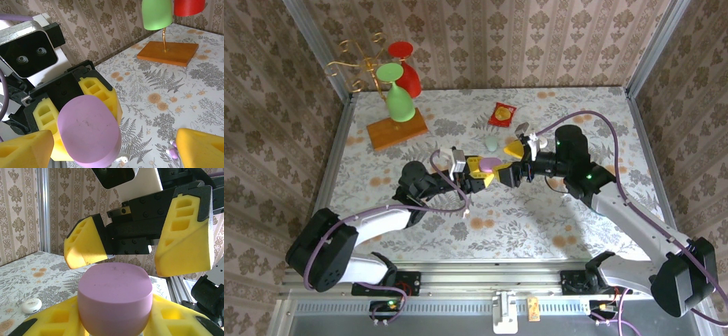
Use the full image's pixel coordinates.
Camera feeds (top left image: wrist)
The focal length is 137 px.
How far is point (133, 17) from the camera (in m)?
0.728
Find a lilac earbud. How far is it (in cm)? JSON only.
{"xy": [172, 151], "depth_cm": 30.0}
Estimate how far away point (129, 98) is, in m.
0.471
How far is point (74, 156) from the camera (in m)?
0.087
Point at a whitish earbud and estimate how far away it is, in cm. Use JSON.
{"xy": [121, 159], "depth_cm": 33.0}
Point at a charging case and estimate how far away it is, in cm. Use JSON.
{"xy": [89, 131], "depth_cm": 9.3}
